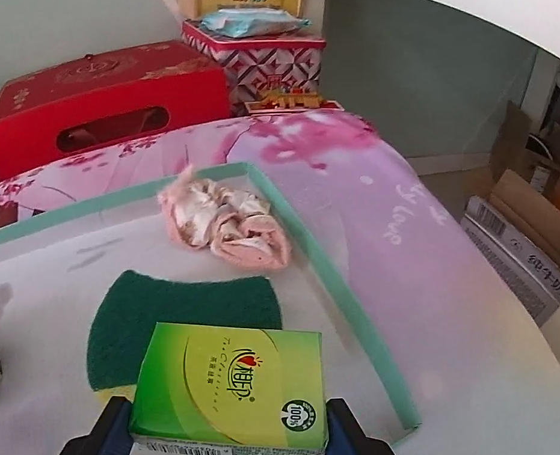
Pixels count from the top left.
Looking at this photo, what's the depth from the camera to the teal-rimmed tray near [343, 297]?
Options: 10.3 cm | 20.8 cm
20.8 cm
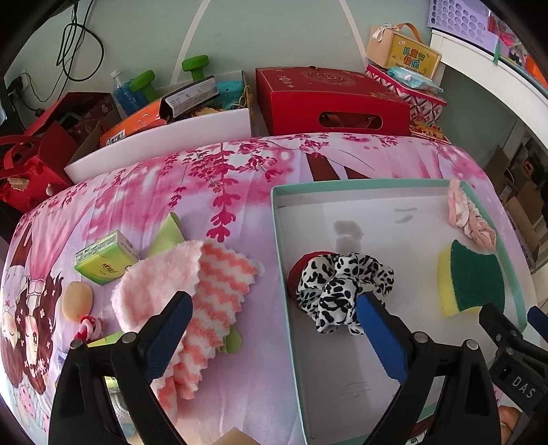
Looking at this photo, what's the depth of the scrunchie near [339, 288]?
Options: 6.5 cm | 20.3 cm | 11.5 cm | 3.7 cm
11.5 cm
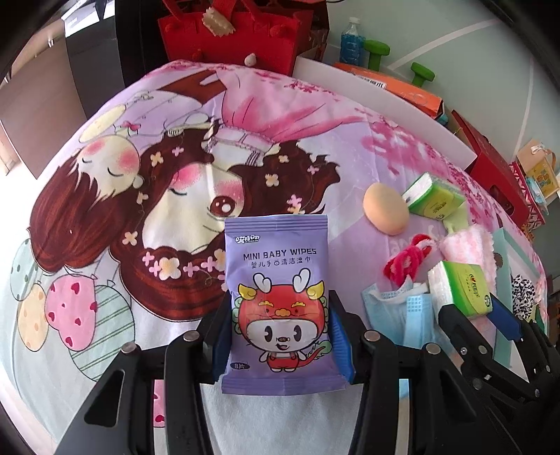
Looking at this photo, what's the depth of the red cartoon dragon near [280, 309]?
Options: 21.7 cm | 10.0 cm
10.0 cm
